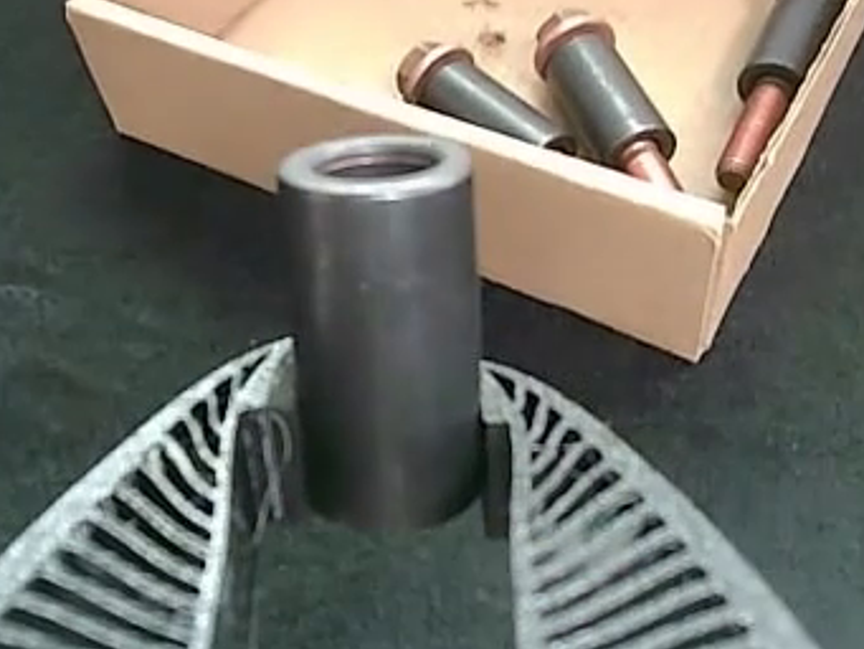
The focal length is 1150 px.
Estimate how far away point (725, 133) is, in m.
0.281
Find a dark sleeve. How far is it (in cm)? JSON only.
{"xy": [378, 297], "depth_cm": 11.2}
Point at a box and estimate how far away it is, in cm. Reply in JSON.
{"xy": [203, 107], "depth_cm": 26.5}
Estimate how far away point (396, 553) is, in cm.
21.5
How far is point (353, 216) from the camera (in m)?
0.110
